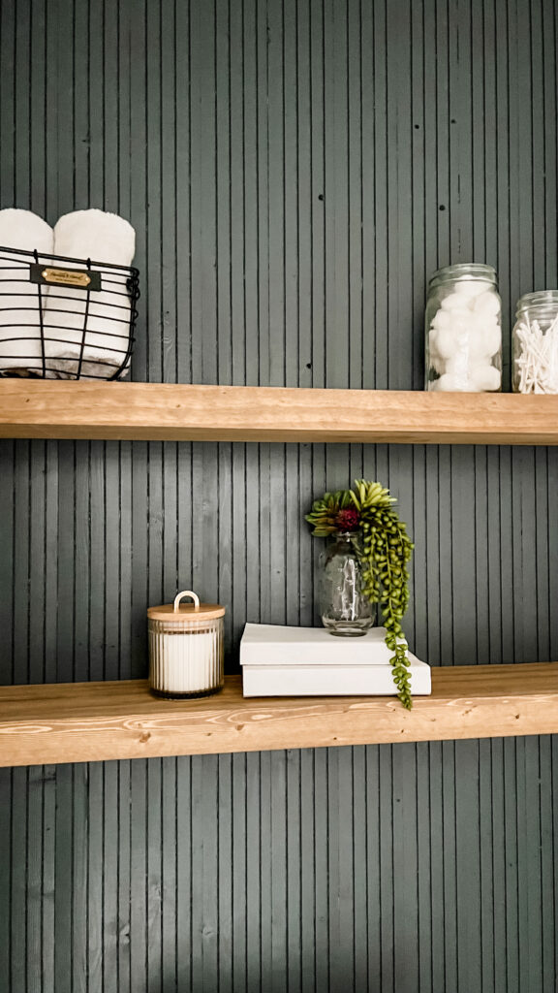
Operator: Looking at the white linen towel at <103, 301>, how wide is it (centimetres)?
Robot: The white linen towel at <103, 301> is roughly 9.2 centimeters across.
Operator: Estimate how far from the lens the glass vase is. In centimetres, please.
Robot: The distance from the camera to the glass vase is 123.6 centimeters.
Operator: Give an estimate of the overall length of the glass vase. In centimetres, please.
Robot: Based on the photo, the length of the glass vase is estimated at 13.3 centimeters.
Operator: distance from the trailing string of pearls plant at <376, 560> to the glass vase at <344, 587> (centimetres)?
Robot: Straight-line distance, the trailing string of pearls plant at <376, 560> to the glass vase at <344, 587>: 8.2 centimeters.
Operator: Looking at this picture, how long is the trailing string of pearls plant (centimetres)?
Robot: The maximum extent of the trailing string of pearls plant is roughly 28.6 centimeters.
